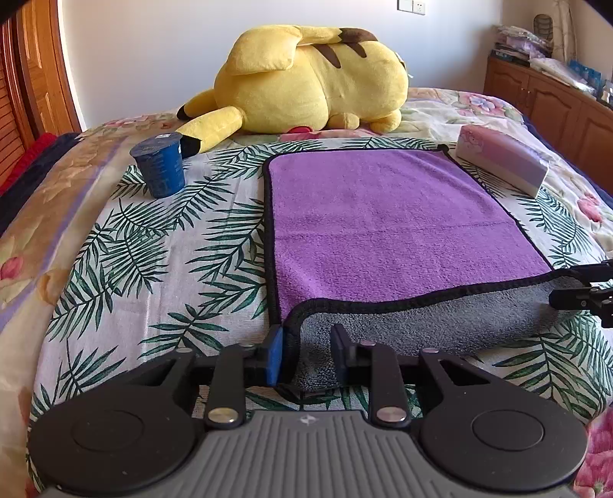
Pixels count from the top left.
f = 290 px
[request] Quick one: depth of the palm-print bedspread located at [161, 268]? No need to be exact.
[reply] It's roughly 23 cm from the lens.
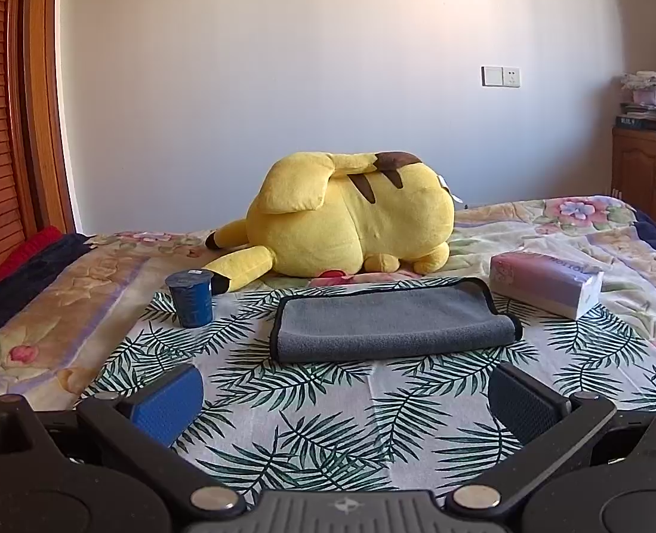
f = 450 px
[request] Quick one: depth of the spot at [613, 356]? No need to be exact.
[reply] It's roughly 44 cm from the lens.
